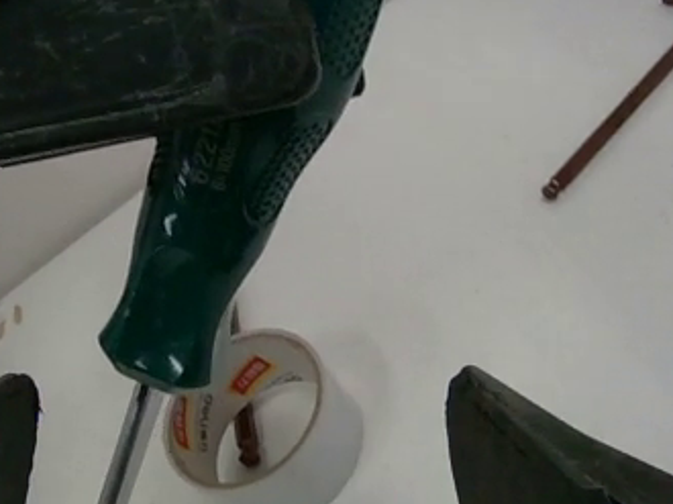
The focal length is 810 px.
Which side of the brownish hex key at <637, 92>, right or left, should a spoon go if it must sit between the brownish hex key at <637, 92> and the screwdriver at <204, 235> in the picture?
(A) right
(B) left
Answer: (B)
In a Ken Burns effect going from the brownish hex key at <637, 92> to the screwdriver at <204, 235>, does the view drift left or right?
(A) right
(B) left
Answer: (B)
